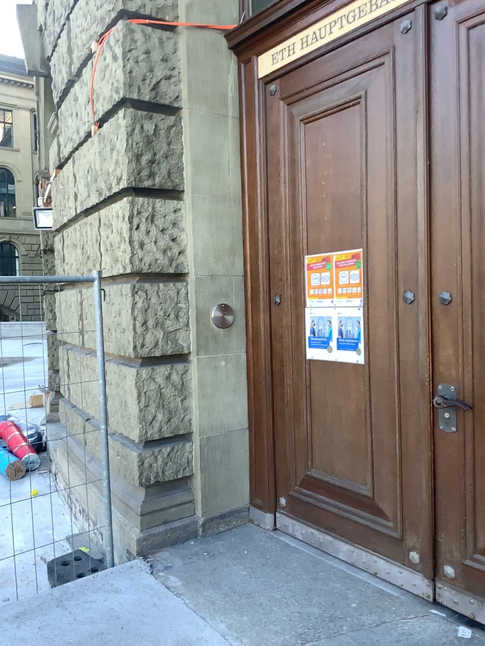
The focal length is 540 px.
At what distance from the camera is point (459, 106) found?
2318 millimetres

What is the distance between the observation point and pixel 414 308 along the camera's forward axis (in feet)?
8.37

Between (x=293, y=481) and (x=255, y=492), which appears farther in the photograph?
(x=255, y=492)

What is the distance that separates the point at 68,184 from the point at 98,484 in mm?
2434

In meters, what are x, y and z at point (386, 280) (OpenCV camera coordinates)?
(0.72, -0.18, 2.67)

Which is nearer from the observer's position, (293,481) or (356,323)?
(356,323)

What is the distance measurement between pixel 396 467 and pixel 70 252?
2973 mm

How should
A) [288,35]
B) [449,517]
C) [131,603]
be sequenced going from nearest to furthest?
[449,517]
[131,603]
[288,35]

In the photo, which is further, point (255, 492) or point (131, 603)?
point (255, 492)

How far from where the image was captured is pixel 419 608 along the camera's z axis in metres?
2.49

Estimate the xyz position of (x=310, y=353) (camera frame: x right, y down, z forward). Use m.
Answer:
(0.41, 0.22, 3.14)

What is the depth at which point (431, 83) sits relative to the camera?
94.4 inches

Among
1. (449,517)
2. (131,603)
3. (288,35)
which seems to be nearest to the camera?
(449,517)

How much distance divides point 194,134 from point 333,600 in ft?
8.99

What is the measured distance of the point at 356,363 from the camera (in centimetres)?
285

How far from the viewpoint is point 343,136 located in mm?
2846

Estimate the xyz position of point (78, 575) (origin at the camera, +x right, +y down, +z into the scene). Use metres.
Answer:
(-1.00, 1.59, 3.27)

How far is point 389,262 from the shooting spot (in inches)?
104

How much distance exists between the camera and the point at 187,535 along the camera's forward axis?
3.33m

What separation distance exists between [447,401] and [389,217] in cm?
92

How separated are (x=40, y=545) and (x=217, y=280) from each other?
239 centimetres

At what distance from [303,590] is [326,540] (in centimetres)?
44

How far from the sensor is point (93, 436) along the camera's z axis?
152 inches
